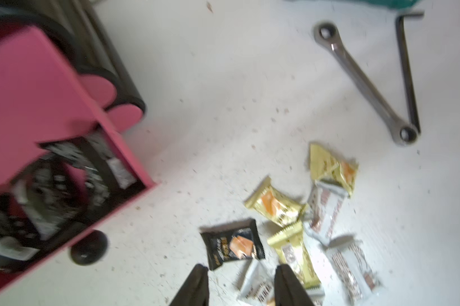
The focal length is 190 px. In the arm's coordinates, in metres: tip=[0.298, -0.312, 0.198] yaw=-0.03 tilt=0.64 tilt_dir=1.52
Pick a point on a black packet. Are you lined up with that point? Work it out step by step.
Black packet: at (232, 242)
Spot straight below the gripper: (240, 227)
Error right in the picture ≈ -0.011 m
Error up in the picture ≈ -0.017 m
Picture right, in the arm's axes = (cos(yaw), sin(yaw)) = (cos(-0.03), sin(-0.03)) = (1.000, -0.030)
Picture up, in the arm's axes = (-sin(yaw), cos(yaw)) = (0.030, 1.000)
Move = error right × picture right + error up × picture up = -0.011 × (1.000, -0.030) + (-0.017) × (0.030, 1.000) = (-0.012, -0.017) m
Goal = tip + move = (0.298, -0.312) + (-0.012, -0.017) = (0.286, -0.329) m
Length of the move = √((-0.012)² + (-0.017)²) = 0.021 m
Lined up (within 0.02 m)? 0.021 ≥ 0.02, so no
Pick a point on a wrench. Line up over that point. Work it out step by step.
Wrench: at (404, 133)
Spot straight below the gripper: (240, 227)
Error right in the picture ≈ 0.253 m
Error up in the picture ≈ 0.130 m
Picture right, in the arm's axes = (cos(yaw), sin(yaw)) = (cos(-0.03), sin(-0.03)) = (1.000, -0.030)
Picture up, in the arm's axes = (-sin(yaw), cos(yaw)) = (0.030, 1.000)
Move = error right × picture right + error up × picture up = 0.253 × (1.000, -0.030) + 0.130 × (0.030, 1.000) = (0.257, 0.122) m
Goal = tip + move = (0.298, -0.312) + (0.257, 0.122) = (0.555, -0.190) m
Length of the move = √(0.257² + 0.122²) = 0.284 m
Lined up to begin with (within 0.02 m)? 0.284 ≥ 0.02, so no
